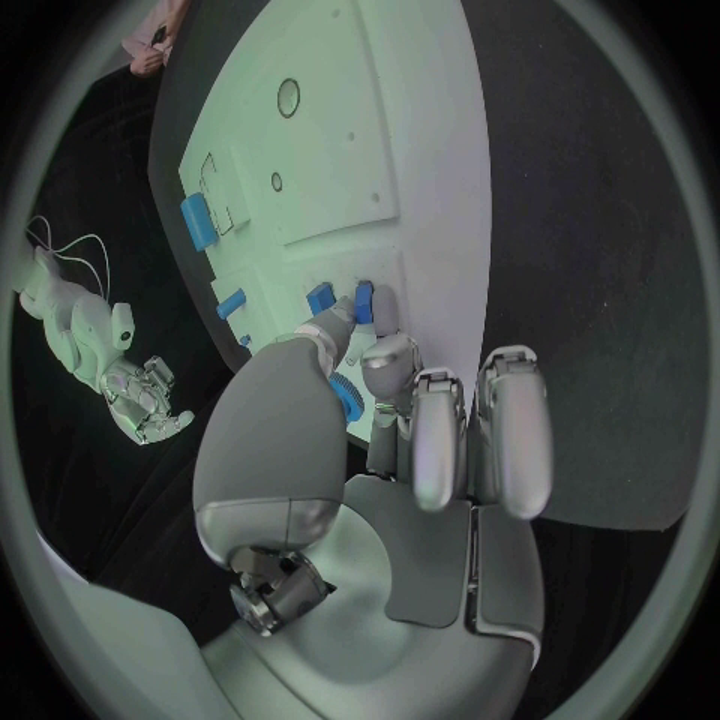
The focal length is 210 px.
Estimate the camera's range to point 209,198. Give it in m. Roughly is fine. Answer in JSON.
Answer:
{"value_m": 0.17}
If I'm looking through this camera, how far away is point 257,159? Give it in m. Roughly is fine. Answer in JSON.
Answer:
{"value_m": 0.12}
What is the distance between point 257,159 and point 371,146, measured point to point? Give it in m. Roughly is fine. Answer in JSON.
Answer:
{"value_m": 0.11}
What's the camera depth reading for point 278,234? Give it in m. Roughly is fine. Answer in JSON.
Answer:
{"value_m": 0.15}
